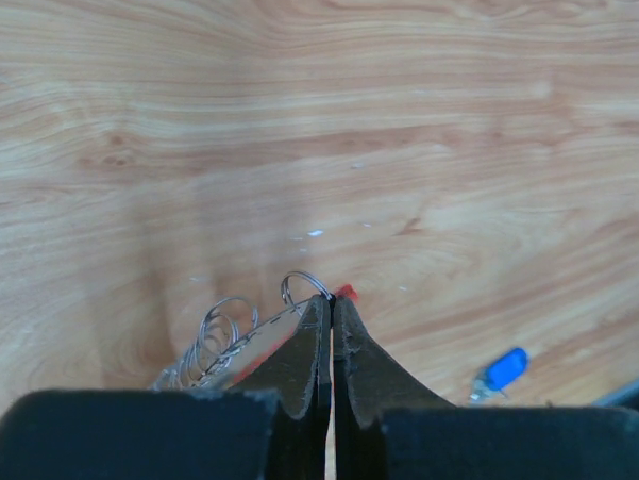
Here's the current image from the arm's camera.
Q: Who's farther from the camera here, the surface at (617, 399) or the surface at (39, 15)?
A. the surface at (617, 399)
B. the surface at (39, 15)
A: A.
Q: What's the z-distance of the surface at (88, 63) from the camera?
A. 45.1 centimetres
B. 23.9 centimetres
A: B.
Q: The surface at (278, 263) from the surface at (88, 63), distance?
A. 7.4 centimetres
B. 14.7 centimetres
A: B.
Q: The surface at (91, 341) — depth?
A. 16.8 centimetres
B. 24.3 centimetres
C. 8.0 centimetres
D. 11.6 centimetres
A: B.
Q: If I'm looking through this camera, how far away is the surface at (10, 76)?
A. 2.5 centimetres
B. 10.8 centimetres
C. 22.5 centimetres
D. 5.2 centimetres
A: C.
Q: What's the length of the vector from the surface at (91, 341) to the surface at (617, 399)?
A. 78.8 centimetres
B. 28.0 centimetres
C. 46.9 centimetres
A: C.
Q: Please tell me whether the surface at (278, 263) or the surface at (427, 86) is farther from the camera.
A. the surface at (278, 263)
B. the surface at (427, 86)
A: B.
